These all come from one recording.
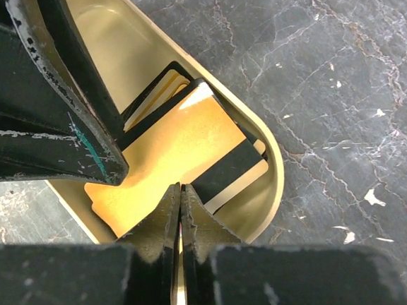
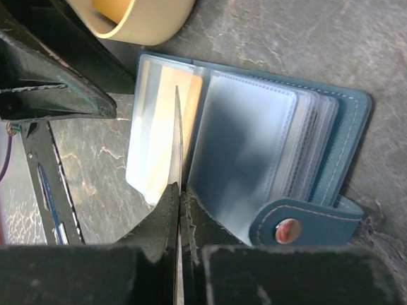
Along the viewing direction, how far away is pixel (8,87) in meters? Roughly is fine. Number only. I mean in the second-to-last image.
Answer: 0.10
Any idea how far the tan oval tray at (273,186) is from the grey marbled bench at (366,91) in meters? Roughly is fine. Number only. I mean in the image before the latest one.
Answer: 0.08
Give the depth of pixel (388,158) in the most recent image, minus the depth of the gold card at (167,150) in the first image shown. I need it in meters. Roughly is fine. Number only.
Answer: -0.04
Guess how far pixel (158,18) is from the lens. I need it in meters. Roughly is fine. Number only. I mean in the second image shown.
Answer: 0.17
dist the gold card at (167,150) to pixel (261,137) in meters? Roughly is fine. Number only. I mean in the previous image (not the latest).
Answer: 0.05
